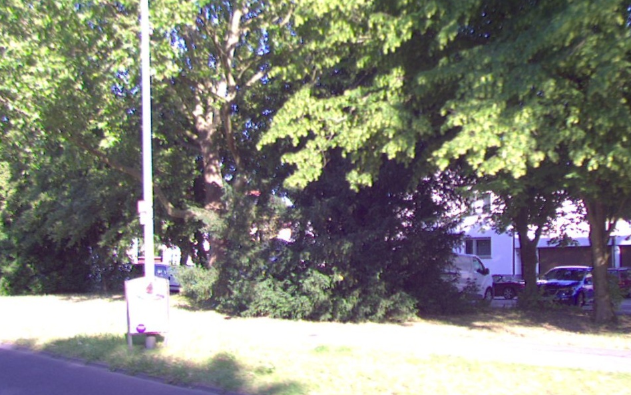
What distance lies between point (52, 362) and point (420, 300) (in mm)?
10068

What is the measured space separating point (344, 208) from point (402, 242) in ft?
5.96

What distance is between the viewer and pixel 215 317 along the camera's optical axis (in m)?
19.3

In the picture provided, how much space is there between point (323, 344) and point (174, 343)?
8.76 feet

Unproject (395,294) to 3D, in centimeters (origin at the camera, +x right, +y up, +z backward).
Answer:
(220, -255, -1776)

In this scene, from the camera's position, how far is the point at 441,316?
59.5ft

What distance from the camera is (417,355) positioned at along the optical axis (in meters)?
9.95

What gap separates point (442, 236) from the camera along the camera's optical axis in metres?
17.7

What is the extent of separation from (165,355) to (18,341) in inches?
175

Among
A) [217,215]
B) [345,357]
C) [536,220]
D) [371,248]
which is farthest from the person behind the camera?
[217,215]

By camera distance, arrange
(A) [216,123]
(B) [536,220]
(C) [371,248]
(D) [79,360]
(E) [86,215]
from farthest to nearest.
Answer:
(E) [86,215] > (A) [216,123] > (B) [536,220] > (C) [371,248] > (D) [79,360]

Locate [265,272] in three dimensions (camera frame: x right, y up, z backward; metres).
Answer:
(-1.48, -2.24, -20.38)

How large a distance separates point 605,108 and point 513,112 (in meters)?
2.11

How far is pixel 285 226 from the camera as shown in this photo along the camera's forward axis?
20791 millimetres

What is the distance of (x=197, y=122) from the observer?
25.6m

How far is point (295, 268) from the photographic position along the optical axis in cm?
1833

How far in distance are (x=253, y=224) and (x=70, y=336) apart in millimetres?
7564

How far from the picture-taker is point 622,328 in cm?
1446

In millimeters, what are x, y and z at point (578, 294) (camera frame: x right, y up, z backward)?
(8123, -2882, -19696)

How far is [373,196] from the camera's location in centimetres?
1875

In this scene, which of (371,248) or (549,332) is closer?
(549,332)

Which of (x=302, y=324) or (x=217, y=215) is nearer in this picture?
(x=302, y=324)

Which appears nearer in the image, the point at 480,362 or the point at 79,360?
the point at 480,362
